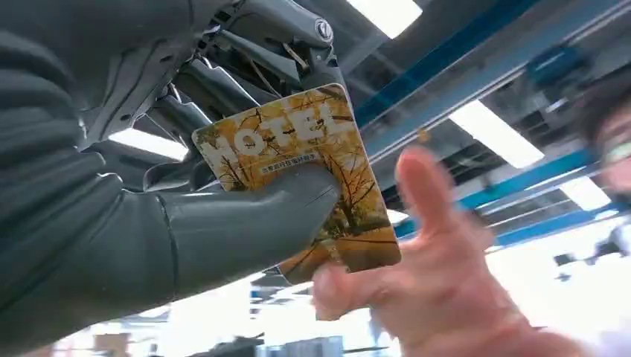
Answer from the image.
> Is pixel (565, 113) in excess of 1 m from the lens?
Yes.
